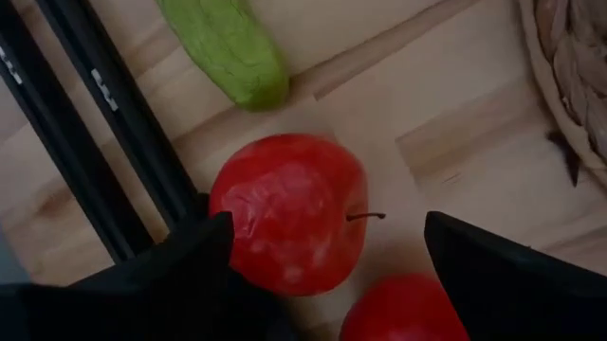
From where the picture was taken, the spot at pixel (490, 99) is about 167 millimetres away.
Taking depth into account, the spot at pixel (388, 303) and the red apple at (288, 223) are 72 millimetres apart.
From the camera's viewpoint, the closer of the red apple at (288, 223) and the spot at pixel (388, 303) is the red apple at (288, 223).
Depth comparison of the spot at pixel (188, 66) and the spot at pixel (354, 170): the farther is the spot at pixel (188, 66).
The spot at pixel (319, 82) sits 184 millimetres from the camera.
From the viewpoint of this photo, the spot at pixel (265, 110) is 175 millimetres away.
